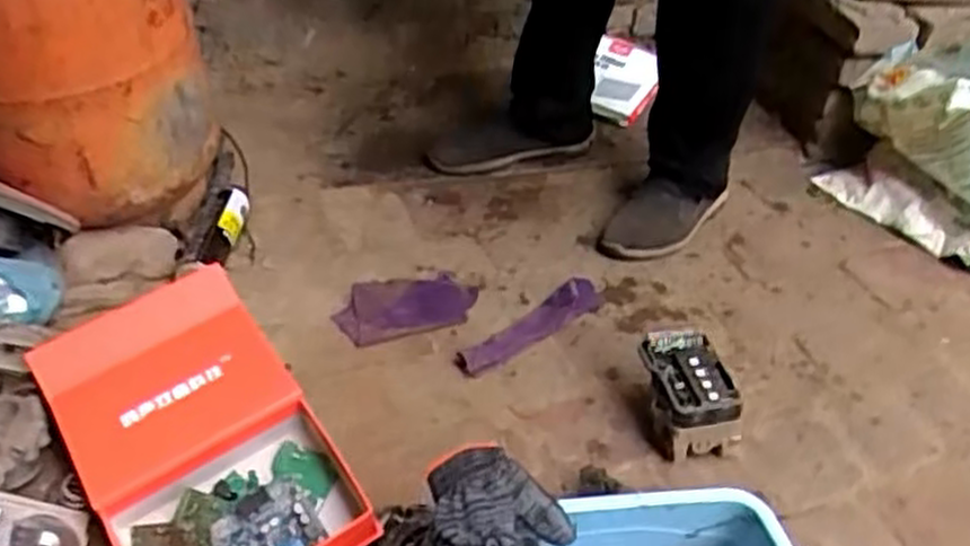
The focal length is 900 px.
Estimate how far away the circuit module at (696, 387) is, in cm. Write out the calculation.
Endpoints: (681, 328), (681, 461)
Physical span: about 15.0 cm
Apparent span = 461 - 328 = 133 px
Distance from the camera = focal length * physical span / apparent span = 900 * 15.0 / 133 = 101.5 cm
